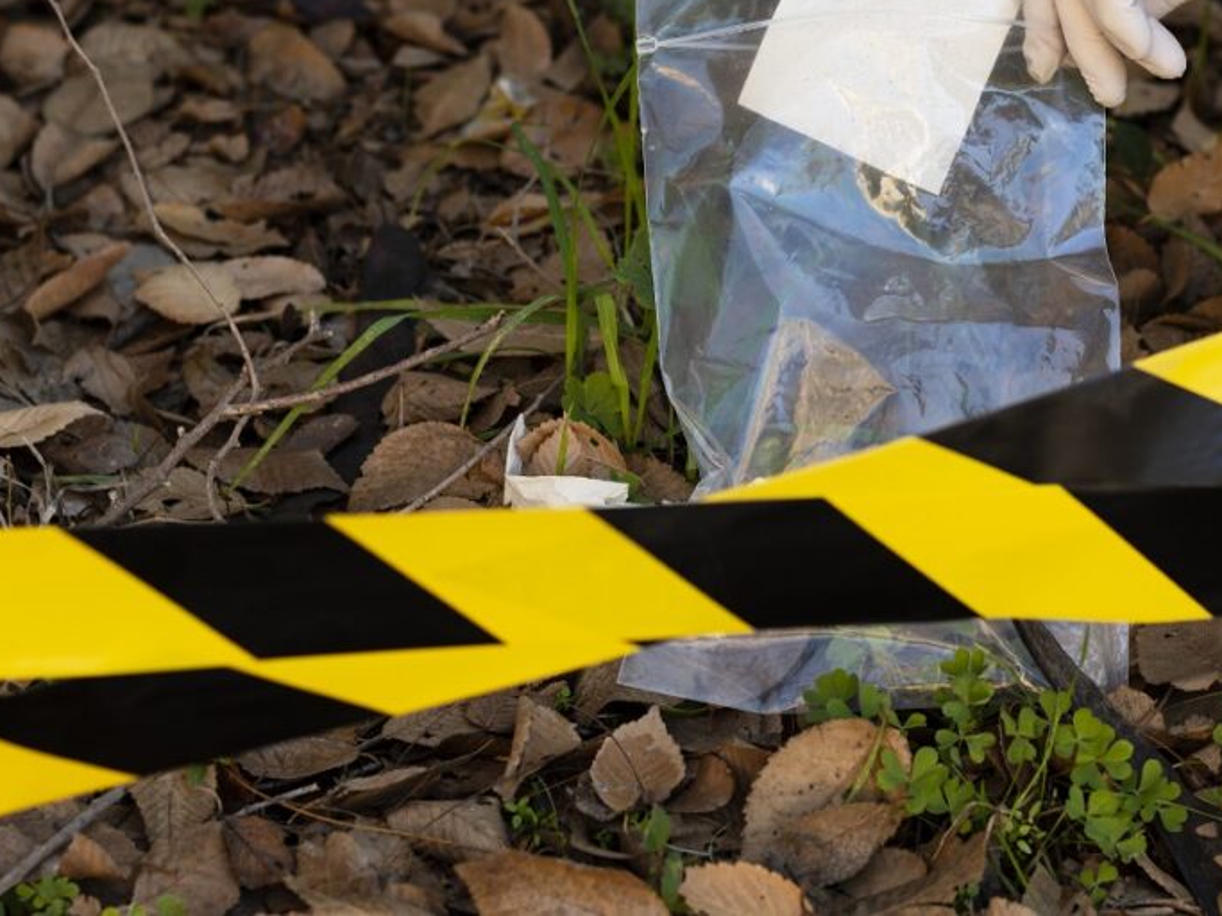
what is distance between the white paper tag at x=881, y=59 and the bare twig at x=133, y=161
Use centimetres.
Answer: 30.2cm
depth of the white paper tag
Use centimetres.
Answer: 111.6cm
